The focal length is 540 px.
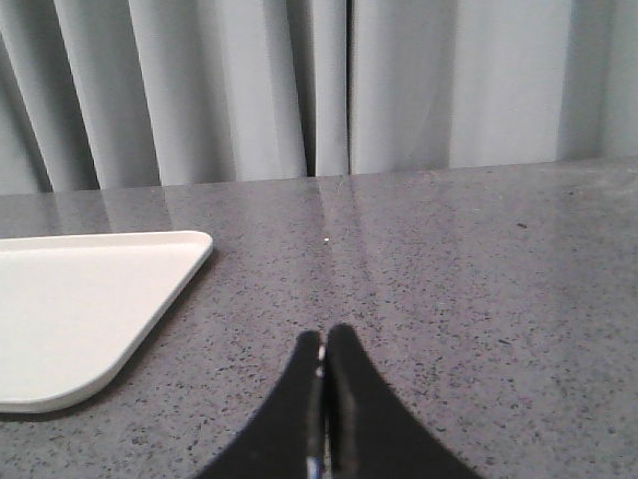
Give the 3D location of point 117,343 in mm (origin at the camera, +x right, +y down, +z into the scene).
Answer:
(-122, 63, 330)

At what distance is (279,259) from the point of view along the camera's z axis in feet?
1.408

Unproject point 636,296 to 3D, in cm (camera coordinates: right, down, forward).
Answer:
(19.1, 3.4, 32.7)

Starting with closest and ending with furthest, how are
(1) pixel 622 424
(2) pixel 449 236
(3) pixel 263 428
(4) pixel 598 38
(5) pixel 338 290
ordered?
(3) pixel 263 428 → (1) pixel 622 424 → (5) pixel 338 290 → (2) pixel 449 236 → (4) pixel 598 38

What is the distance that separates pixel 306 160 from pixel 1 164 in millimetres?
393

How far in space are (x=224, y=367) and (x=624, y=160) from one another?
503 mm

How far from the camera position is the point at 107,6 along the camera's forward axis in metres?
0.639

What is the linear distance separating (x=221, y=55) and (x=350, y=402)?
2.006ft

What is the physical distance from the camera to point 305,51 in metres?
0.617

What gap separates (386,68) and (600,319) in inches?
15.01

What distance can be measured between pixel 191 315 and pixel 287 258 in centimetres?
10.0

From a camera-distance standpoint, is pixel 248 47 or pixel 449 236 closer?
pixel 449 236

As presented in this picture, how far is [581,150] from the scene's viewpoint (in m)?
0.623

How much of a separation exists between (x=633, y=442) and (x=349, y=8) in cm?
50.6

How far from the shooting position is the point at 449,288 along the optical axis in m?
0.358

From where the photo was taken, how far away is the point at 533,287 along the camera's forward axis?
1.144 feet

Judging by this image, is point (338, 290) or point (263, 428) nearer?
point (263, 428)

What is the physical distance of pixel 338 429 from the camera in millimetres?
88

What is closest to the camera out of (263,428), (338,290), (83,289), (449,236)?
(263,428)

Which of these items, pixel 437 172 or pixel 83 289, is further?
pixel 437 172

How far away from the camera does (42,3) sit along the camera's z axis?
64.5 centimetres

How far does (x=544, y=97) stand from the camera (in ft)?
1.931

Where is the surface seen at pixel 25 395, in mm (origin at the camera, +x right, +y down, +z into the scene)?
(-155, 82, 291)
